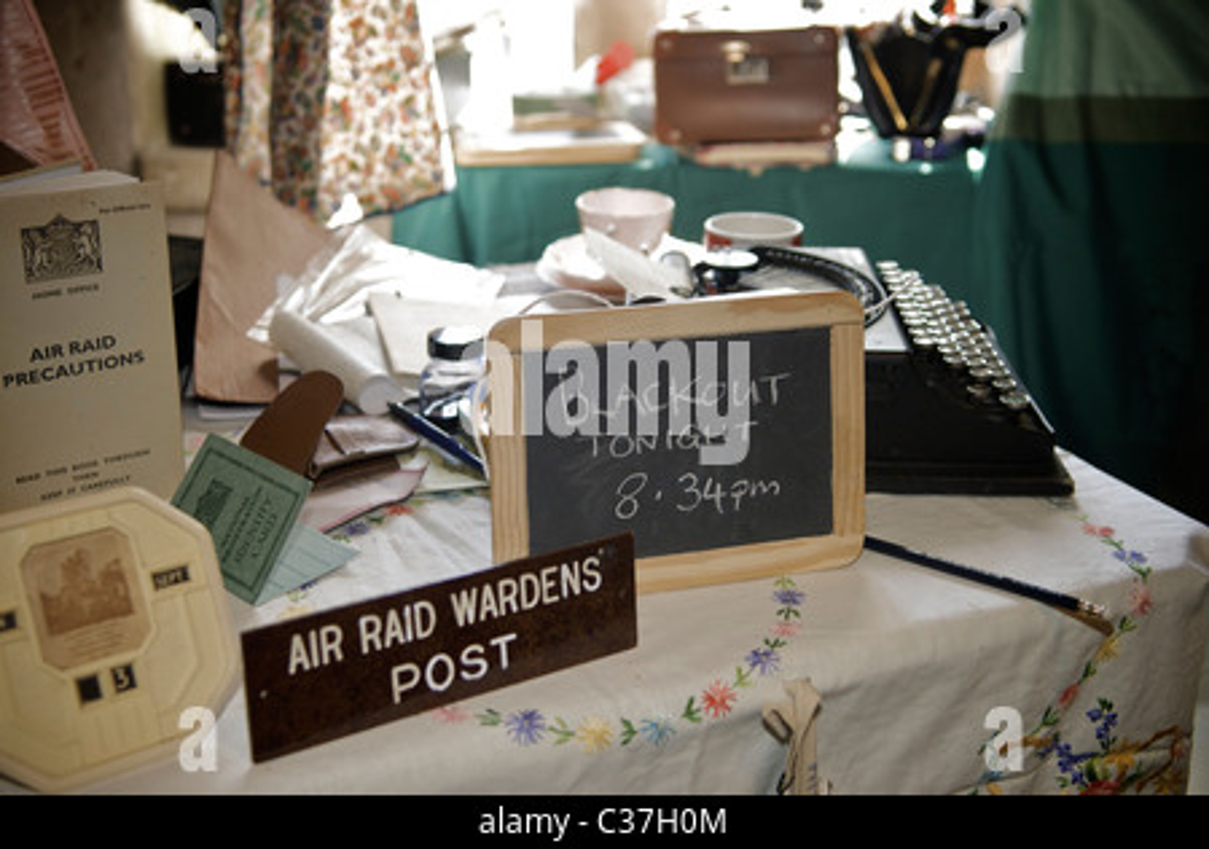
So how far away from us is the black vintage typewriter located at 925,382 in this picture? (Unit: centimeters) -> 133.2 centimeters.
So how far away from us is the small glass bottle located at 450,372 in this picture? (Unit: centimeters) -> 146.3 centimeters.
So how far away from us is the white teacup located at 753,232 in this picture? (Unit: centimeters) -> 165.0 centimeters.
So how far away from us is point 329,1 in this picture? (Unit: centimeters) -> 203.2 centimeters.
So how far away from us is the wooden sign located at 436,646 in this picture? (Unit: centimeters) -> 111.0 centimeters.
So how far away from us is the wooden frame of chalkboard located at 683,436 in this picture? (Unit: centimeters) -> 121.1 centimeters.
